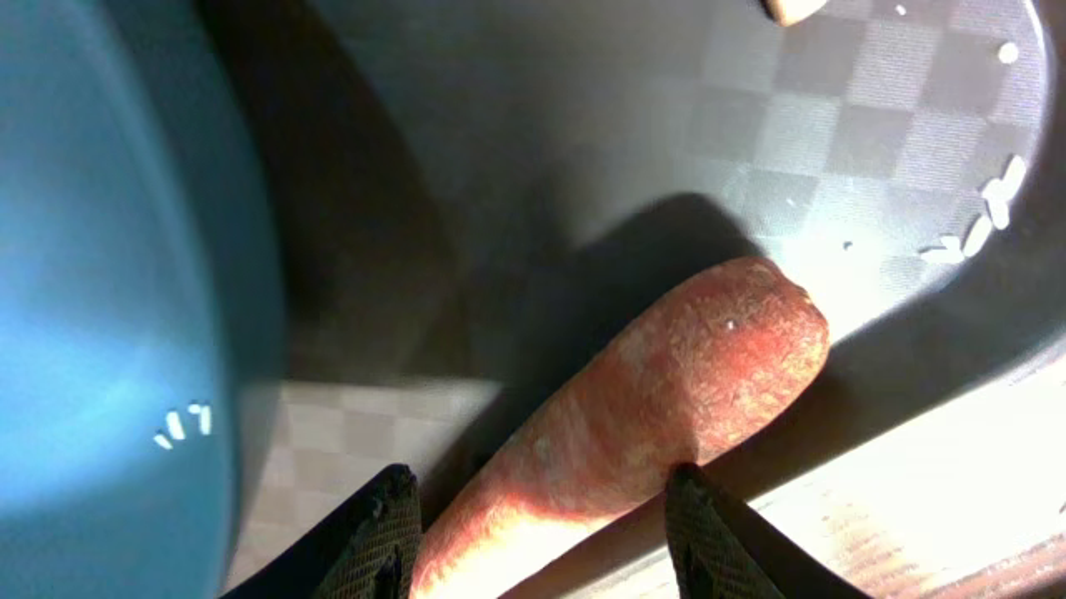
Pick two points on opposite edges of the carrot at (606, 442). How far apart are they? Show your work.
Real size ≈ 2.5 cm
Opposite edges: (565, 387), (649, 499)
Size in pixels = √((649 - 565)² + (499 - 387)²) = 140 px
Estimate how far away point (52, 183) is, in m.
0.099
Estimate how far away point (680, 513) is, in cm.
8.2
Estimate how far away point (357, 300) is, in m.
0.110
